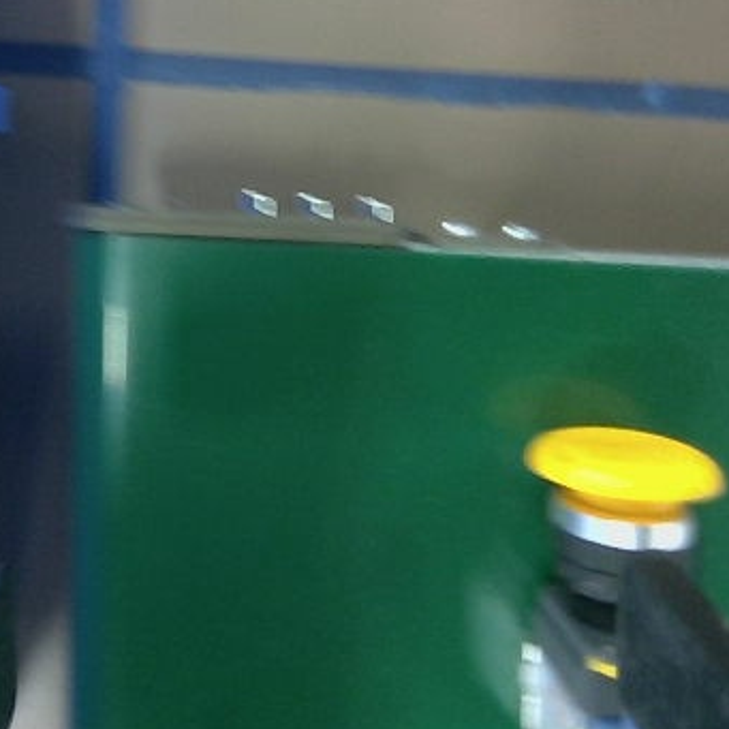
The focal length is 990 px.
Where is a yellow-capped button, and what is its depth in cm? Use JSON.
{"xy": [616, 473], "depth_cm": 22.5}
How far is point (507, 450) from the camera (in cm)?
23.0
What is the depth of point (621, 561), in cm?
22.8
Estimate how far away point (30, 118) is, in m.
0.300
